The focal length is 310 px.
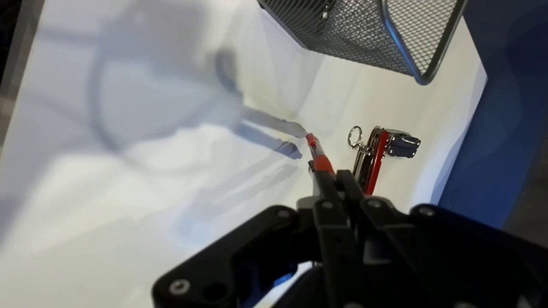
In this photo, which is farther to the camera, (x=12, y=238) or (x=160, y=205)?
(x=160, y=205)

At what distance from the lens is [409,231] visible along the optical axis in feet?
0.331

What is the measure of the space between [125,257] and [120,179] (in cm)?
6.2

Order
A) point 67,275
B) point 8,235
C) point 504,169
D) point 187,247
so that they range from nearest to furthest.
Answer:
point 8,235, point 67,275, point 187,247, point 504,169

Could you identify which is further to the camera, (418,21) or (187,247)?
(187,247)

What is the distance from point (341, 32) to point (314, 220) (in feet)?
0.447

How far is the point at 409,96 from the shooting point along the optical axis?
17.40 inches

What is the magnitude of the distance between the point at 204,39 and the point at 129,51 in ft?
0.165

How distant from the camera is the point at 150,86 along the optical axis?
0.659ft

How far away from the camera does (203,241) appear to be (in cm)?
27.2

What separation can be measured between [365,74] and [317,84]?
0.265 ft

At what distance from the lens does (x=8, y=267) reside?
0.593ft

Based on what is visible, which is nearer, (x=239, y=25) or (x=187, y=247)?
(x=239, y=25)

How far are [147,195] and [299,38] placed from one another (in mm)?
169

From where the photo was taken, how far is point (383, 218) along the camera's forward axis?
0.115 metres

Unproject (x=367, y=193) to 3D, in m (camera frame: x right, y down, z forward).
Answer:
(0.118, 0.048, 0.408)

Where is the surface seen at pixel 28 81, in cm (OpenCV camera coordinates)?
(-12.6, -3.8, 16.0)

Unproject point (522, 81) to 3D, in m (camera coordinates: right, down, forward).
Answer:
(0.498, -0.150, 0.637)

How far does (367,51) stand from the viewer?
202mm

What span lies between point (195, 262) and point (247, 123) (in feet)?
0.587

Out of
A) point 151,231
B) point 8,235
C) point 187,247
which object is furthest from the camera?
point 187,247

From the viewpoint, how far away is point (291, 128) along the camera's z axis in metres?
0.300

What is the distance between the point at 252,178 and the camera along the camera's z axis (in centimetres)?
28.7
